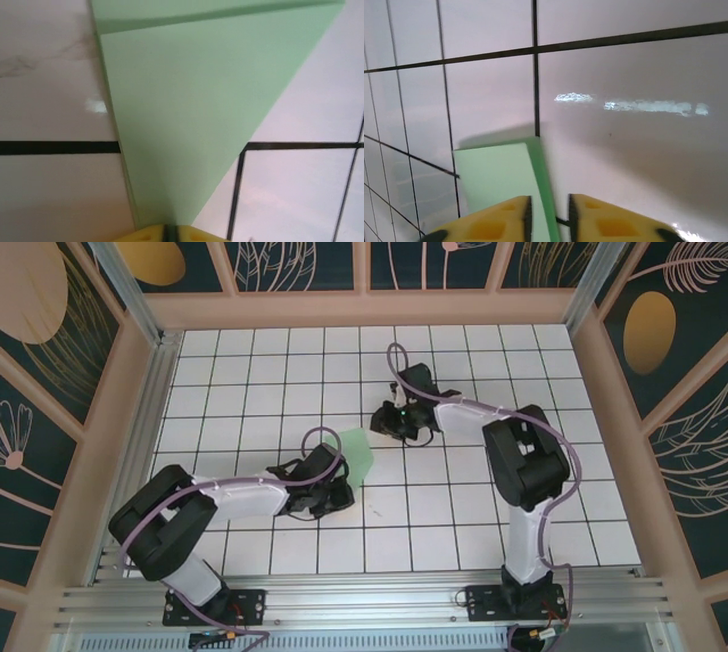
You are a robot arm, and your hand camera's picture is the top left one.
Input: does the paper plane near x=187, y=104 fall within 82 millimeters of gripper tips
[1] No
[2] Yes
Output: 2
